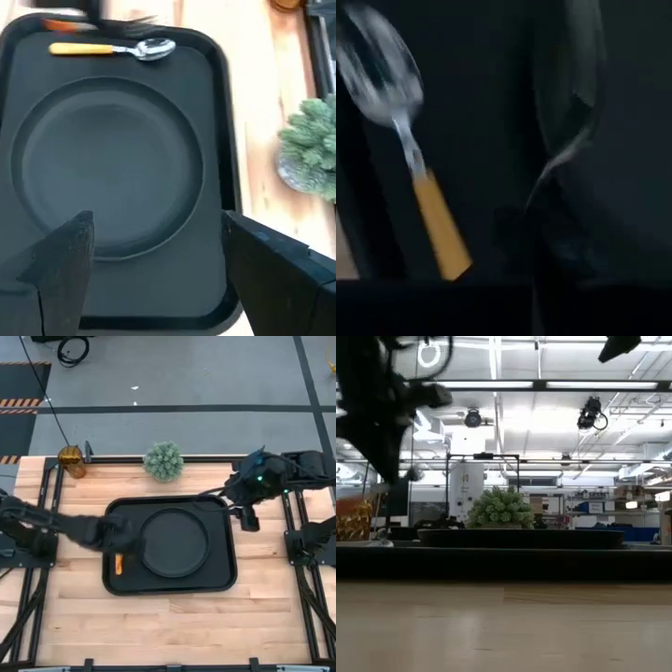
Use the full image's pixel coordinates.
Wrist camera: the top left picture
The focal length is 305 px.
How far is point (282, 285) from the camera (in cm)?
7.1
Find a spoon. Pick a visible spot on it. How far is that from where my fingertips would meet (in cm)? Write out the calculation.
Where the fingertips would meet: pixel (162, 222), depth ≈ 10.9 cm
Spoon: pixel (116, 48), depth ≈ 48.6 cm
Forward = object depth − fingertip depth = 48.6 − 10.9 = 37.7 cm
Right of the fingertips ≈ -3.7 cm
Down from the fingertips ≈ -21.4 cm
Distance = √(forward² + right² + down²) = √(37.7² + (-3.7)² + (-21.4)²) = 43.5 cm
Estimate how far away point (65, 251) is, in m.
0.072
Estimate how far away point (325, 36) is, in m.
0.543
